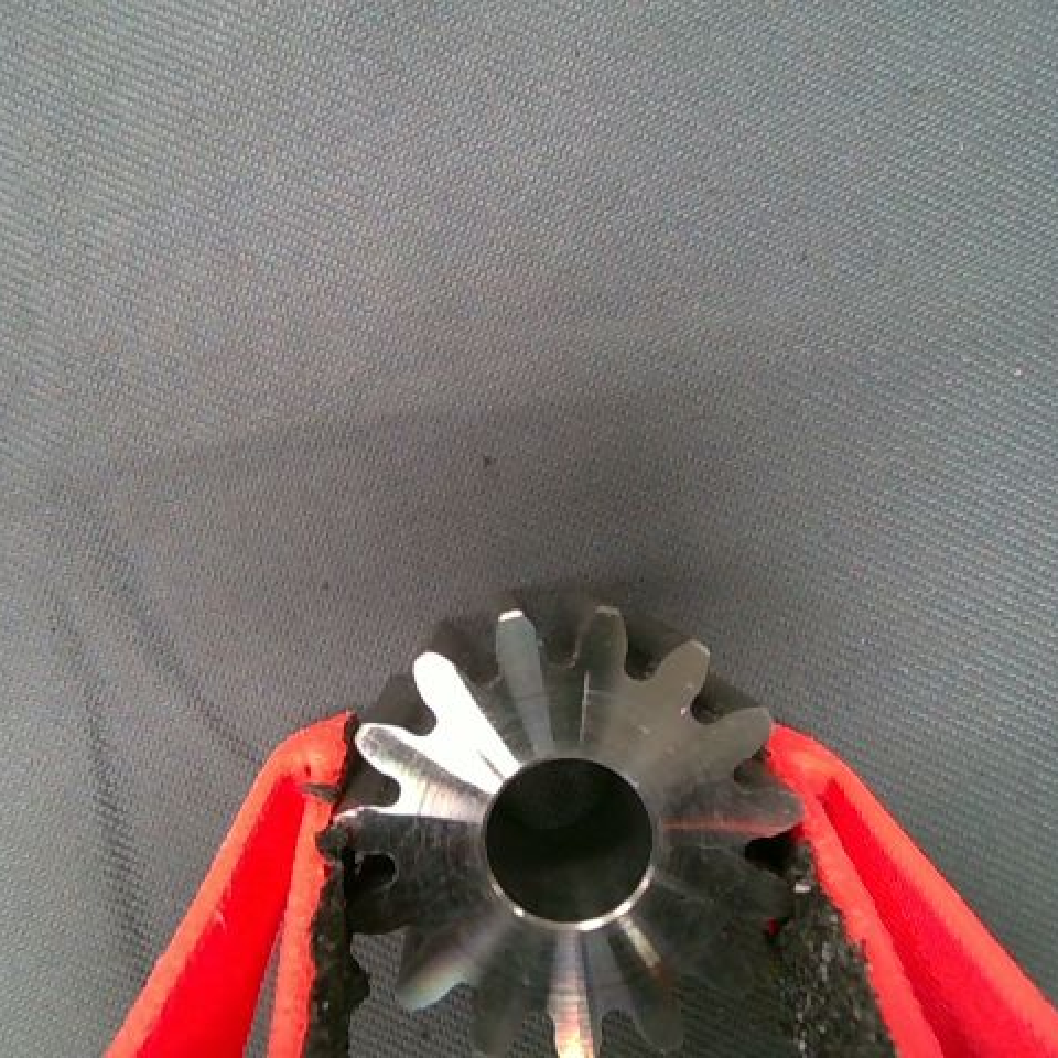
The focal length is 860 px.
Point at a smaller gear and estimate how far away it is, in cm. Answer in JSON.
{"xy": [567, 847], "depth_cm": 8.0}
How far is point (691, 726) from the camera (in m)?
0.074
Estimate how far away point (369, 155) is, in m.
0.103
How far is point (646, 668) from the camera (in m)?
0.077
